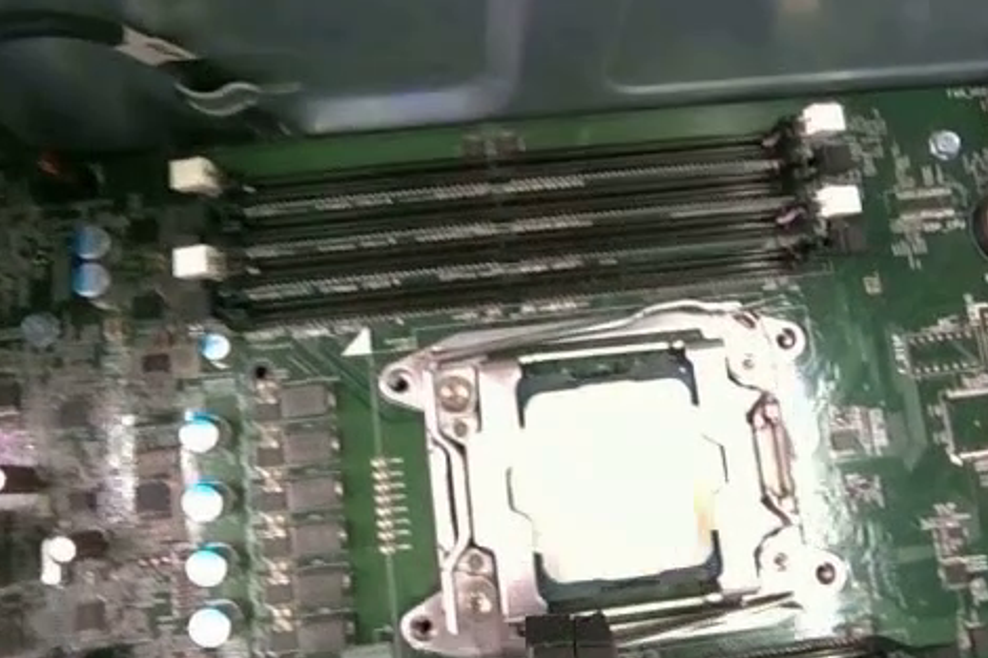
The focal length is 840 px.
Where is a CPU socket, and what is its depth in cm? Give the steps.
Position in the image: (612, 453)
Endpoints: (433, 501), (789, 448)
Apparent size = sqrt((789 - 433)**2 + (501 - 448)**2) = 360 px
True size ~ 8.3 cm
Distance from the camera = focal length * true size / apparent size = 840 * 8.3 / 360 = 19.4 cm
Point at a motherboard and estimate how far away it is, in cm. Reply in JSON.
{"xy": [780, 385], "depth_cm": 20.3}
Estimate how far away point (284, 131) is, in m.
0.21
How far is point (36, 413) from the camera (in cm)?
19.0
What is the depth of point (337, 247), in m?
0.20
